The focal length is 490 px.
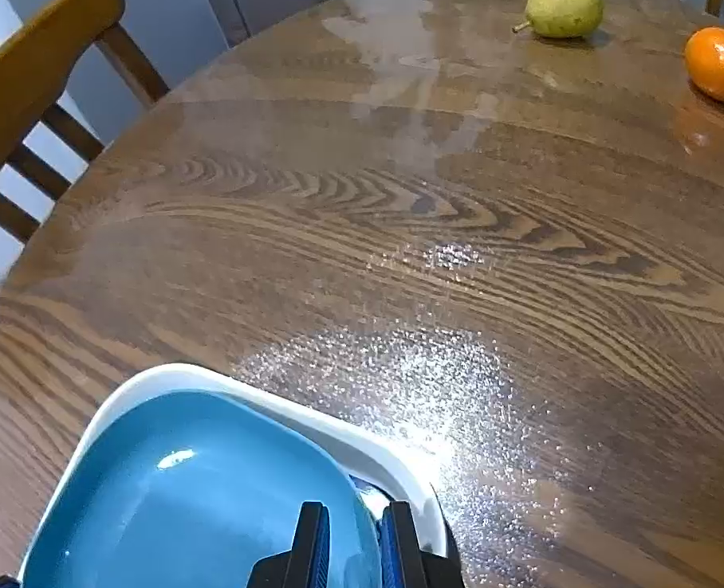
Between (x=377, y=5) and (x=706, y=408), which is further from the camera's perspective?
(x=377, y=5)

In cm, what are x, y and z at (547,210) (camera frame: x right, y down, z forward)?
(8.9, -4.3, 22.5)

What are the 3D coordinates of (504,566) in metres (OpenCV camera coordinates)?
(0.047, 0.087, 0.137)

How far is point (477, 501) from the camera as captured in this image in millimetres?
152

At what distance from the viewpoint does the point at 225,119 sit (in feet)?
1.136

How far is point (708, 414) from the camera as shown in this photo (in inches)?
5.92

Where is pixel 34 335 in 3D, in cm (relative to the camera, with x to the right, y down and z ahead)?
(-20.4, 1.7, 25.8)

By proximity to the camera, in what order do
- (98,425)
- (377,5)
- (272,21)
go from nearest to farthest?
(98,425), (377,5), (272,21)

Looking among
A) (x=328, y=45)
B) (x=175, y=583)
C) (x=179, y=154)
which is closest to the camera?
(x=175, y=583)

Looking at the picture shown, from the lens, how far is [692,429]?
0.149 metres

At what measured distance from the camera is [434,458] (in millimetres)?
165

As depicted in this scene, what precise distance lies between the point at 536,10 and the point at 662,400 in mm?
302

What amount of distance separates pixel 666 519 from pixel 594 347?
72 millimetres

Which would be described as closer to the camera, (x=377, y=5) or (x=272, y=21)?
(x=377, y=5)

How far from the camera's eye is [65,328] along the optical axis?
253 mm

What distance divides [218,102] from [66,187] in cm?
20.8

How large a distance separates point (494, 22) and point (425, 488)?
1.272ft

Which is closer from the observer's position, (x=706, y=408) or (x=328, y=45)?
(x=706, y=408)

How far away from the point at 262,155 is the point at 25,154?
30.0 centimetres

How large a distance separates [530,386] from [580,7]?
11.77 inches

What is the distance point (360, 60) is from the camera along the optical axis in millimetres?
359

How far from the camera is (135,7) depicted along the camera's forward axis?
3.274 feet

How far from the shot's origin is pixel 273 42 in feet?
1.398
